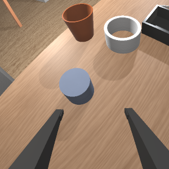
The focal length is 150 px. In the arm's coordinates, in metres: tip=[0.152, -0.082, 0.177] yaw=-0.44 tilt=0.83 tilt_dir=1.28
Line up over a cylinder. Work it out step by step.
Cylinder: at (76, 86)
Where the gripper would land if it went straight down: (105, 129)
Offset right in the image ≈ -0.046 m
Offset up in the image ≈ 0.078 m
Image right, in the arm's axes = (cos(yaw), sin(yaw)) = (cos(-0.44), sin(-0.44)) = (0.905, -0.426)
Image up, in the arm's axes = (-sin(yaw), cos(yaw)) = (0.426, 0.905)
Move = offset right × image right + offset up × image up = -0.046 × (0.905, -0.426) + 0.078 × (0.426, 0.905) = (-0.008, 0.090) m
Target = tip + move = (0.152, -0.082) + (-0.008, 0.090) = (0.144, 0.008) m
Distance to move = √((-0.008)² + 0.090²) = 0.090 m
Lined up already (within 0.02 m)? 0.090 ≥ 0.02, so no
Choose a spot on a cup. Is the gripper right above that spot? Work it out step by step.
Cup: at (82, 26)
Where the gripper would land if it went straight down: (105, 129)
Offset right in the image ≈ -0.036 m
Offset up in the image ≈ 0.229 m
Image right, in the arm's axes = (cos(yaw), sin(yaw)) = (cos(-0.44), sin(-0.44)) = (0.905, -0.426)
Image up, in the arm's axes = (-sin(yaw), cos(yaw)) = (0.426, 0.905)
Move = offset right × image right + offset up × image up = -0.036 × (0.905, -0.426) + 0.229 × (0.426, 0.905) = (0.065, 0.223) m
Target = tip + move = (0.152, -0.082) + (0.065, 0.223) = (0.217, 0.141) m
Distance to move = √(0.065² + 0.223²) = 0.232 m
Lined up (within 0.02 m)? 0.232 ≥ 0.02, so no
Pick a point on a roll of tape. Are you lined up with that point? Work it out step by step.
Roll of tape: at (120, 26)
Where the gripper would land if it went straight down: (105, 129)
Offset right in the image ≈ 0.060 m
Offset up in the image ≈ 0.263 m
Image right, in the arm's axes = (cos(yaw), sin(yaw)) = (cos(-0.44), sin(-0.44)) = (0.905, -0.426)
Image up, in the arm's axes = (-sin(yaw), cos(yaw)) = (0.426, 0.905)
Move = offset right × image right + offset up × image up = 0.060 × (0.905, -0.426) + 0.263 × (0.426, 0.905) = (0.166, 0.212) m
Target = tip + move = (0.152, -0.082) + (0.166, 0.212) = (0.318, 0.130) m
Distance to move = √(0.166² + 0.212²) = 0.269 m
Lined up (within 0.02 m)? 0.269 ≥ 0.02, so no
